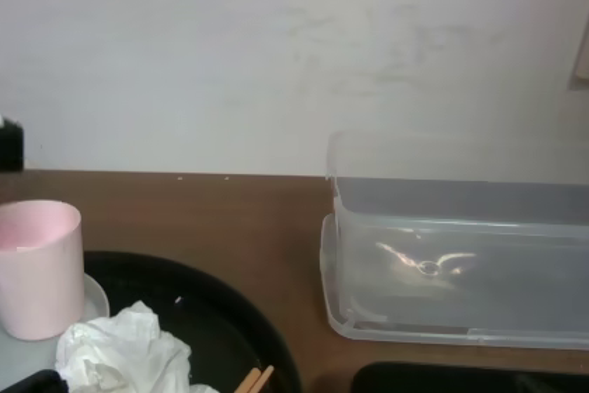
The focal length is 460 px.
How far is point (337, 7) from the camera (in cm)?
52.6
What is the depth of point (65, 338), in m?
0.282
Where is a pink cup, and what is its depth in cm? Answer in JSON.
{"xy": [44, 270], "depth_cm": 29.8}
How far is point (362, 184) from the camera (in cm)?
47.7
